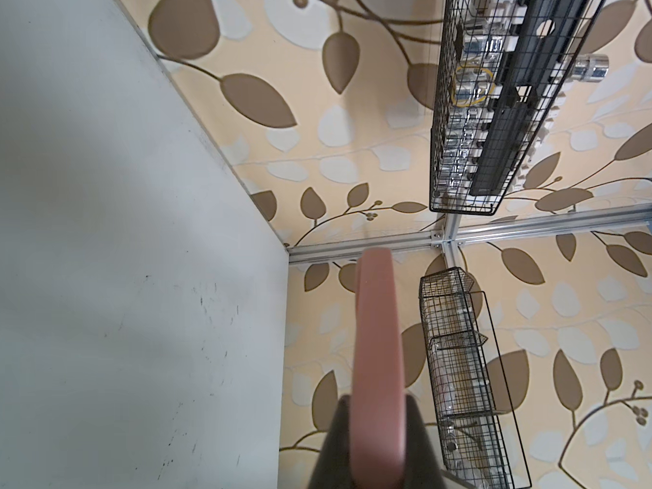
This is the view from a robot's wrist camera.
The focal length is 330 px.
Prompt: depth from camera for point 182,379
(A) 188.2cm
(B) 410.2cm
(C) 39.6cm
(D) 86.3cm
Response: C

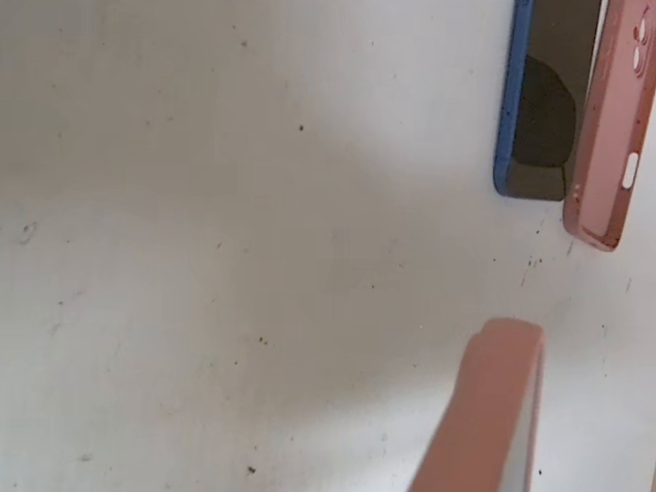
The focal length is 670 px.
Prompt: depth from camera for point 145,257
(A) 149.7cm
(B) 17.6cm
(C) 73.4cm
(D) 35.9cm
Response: B

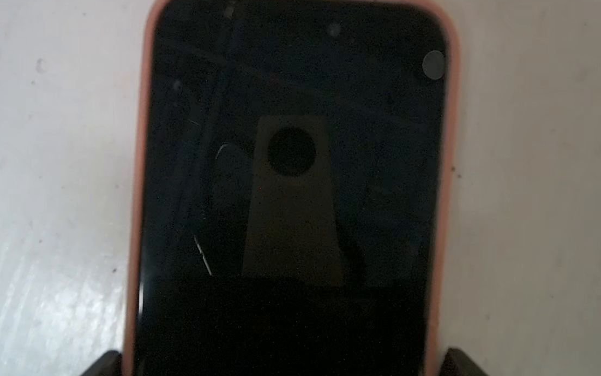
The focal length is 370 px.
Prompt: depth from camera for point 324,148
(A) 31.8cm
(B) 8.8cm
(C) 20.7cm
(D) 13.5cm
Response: B

